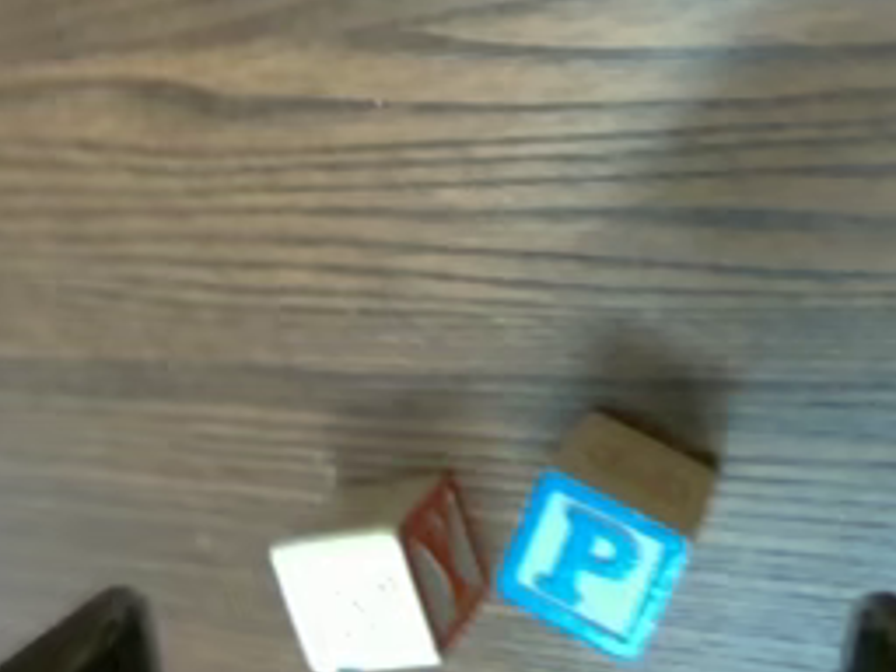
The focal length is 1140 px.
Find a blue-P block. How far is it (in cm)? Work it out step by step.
Position in the image: (593, 568)
Opposite edges: (518, 529), (665, 603)
Size in pixels = √((665 − 518)² + (603 − 529)²) = 165 px
Physical size ≈ 2.9 cm
Depth = focal length × physical size ÷ size in pixels = 1140 × 2.9 ÷ 165 = 20.0 cm
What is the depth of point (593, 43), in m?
0.216
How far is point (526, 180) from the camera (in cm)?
22.7
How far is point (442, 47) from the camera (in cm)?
22.7
